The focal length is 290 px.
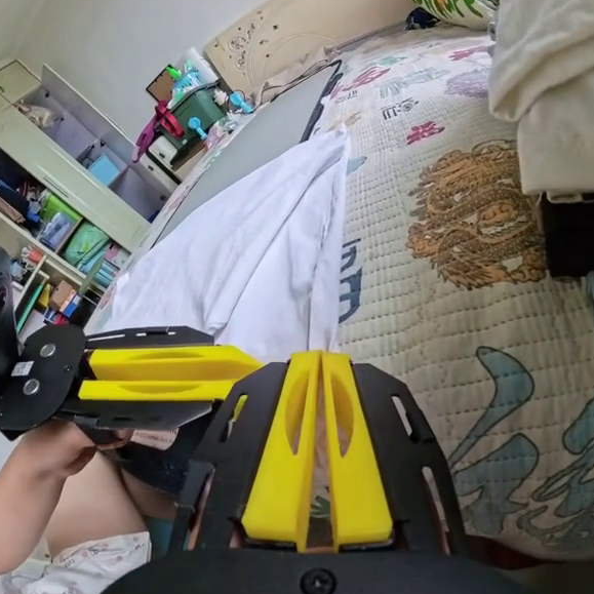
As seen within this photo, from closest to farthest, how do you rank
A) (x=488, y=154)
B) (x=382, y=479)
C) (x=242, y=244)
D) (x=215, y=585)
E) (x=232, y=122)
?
1. (x=215, y=585)
2. (x=382, y=479)
3. (x=488, y=154)
4. (x=242, y=244)
5. (x=232, y=122)

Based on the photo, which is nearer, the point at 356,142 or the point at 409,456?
the point at 409,456

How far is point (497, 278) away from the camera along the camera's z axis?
0.152 m

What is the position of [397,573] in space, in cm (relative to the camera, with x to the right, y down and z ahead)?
(1.8, 4.9, 3.4)

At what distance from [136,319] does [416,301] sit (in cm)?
43.0

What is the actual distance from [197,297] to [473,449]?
306 mm

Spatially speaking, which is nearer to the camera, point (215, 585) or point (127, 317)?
point (215, 585)

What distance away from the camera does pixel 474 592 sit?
2.7 centimetres

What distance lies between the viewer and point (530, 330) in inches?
4.86

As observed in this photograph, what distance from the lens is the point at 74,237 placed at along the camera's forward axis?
2.239 meters

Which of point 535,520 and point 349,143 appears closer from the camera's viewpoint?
point 535,520

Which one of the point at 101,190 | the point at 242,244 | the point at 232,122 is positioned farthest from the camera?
the point at 101,190

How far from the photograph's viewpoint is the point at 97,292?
7.482 feet

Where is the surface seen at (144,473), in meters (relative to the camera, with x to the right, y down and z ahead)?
(-0.180, 0.189, 0.261)

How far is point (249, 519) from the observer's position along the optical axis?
5.2 centimetres

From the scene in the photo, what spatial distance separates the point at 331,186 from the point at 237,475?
32.9 cm

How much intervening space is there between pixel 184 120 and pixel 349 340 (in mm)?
2497

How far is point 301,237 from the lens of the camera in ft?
0.993

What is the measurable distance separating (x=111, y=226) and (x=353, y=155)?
287.7 cm

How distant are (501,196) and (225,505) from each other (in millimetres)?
252

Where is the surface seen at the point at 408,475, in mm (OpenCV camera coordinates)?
(28, 44, 60)

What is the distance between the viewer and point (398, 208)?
0.248 metres

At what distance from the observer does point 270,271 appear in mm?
294
